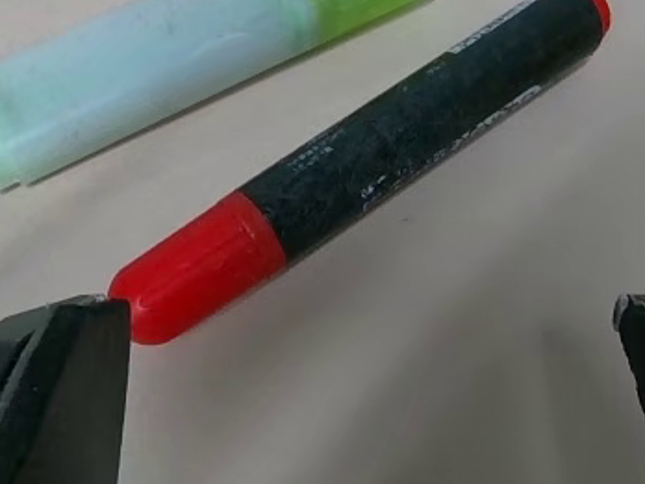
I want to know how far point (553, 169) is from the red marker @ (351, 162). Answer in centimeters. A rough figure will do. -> About 5 centimeters apart.
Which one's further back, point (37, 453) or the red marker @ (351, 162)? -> The red marker @ (351, 162) is more distant.
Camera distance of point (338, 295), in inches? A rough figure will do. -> That's 5 inches.
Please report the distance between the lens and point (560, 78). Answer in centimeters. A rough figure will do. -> The camera is 16 centimeters from point (560, 78).
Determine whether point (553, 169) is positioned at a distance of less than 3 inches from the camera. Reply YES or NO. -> NO
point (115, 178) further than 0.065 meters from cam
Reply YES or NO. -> YES
